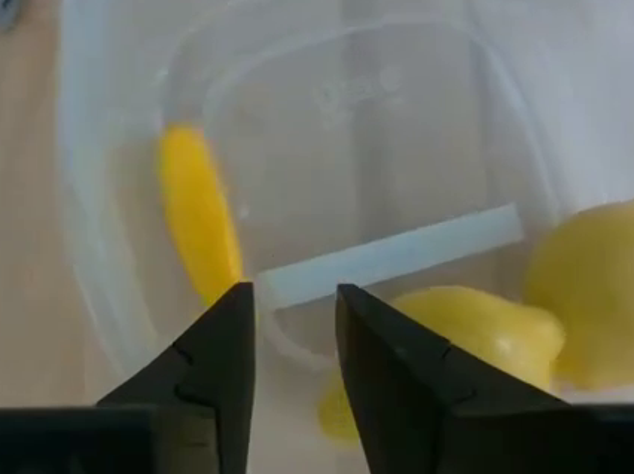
Which side of the lemon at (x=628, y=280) do I put my fingers on to slide it closer to the gripper, right or left, in the camera view?
1: right 2: left
=> 1
If you sort the lemon and the elongated yellow fruit at (x=192, y=190) by negative x ascending, which is at index 0, the lemon or the elongated yellow fruit at (x=192, y=190)?
1: the elongated yellow fruit 2: the lemon
=> 2
Is the left half of the image free of the elongated yellow fruit at (x=192, y=190)?
1: yes 2: no
=> 2
